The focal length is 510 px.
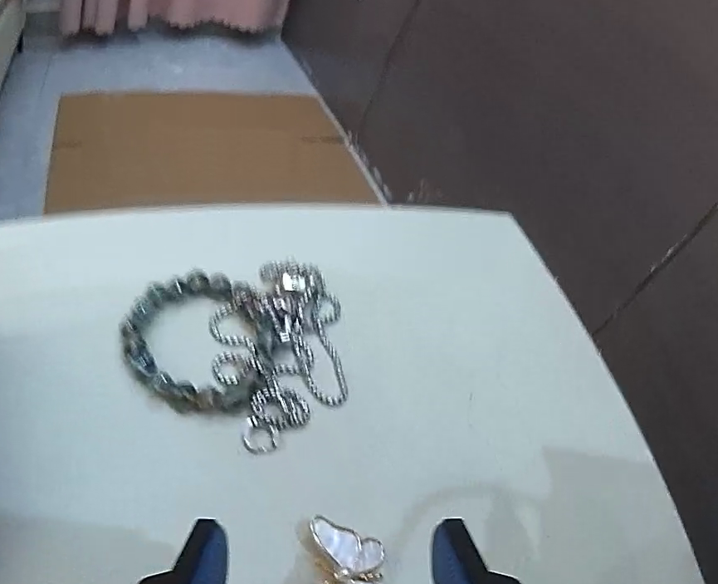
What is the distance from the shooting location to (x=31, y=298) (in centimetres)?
18.1

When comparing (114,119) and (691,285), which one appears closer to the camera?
(691,285)

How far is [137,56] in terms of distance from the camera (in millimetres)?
1261

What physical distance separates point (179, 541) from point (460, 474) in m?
0.11

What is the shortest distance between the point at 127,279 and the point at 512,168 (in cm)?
69.7

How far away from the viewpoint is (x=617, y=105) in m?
0.60

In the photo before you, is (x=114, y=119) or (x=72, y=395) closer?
(x=72, y=395)

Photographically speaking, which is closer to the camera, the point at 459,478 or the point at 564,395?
the point at 459,478

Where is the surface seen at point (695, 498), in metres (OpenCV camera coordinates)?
(0.422, 0.226, 0.493)

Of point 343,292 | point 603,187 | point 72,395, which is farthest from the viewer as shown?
point 603,187

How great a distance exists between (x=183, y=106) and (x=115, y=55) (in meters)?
0.37

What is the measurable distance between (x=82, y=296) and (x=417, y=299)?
0.16 metres

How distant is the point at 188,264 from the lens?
221mm

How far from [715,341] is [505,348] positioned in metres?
0.42

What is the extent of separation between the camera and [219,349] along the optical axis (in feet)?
0.65

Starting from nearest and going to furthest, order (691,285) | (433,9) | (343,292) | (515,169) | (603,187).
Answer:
1. (343,292)
2. (691,285)
3. (603,187)
4. (515,169)
5. (433,9)

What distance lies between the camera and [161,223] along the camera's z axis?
0.763ft

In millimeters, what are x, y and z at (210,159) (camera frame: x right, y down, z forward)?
(-301, -287, 1016)

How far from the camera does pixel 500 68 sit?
0.78 m

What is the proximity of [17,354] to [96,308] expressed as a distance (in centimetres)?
3.8

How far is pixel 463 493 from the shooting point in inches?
7.47

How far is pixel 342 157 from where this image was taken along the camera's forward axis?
3.840ft

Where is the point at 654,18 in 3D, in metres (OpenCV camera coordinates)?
(0.383, -0.381, 0.521)
